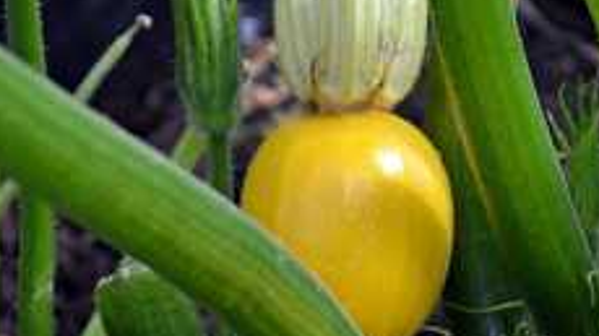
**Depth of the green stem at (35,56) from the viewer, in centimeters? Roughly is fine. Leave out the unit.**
81

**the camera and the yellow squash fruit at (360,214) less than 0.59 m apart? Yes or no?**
No.

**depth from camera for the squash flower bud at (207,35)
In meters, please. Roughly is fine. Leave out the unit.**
0.83

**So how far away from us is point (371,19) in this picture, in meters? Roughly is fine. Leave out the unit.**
0.83

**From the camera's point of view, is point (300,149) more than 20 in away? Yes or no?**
Yes.

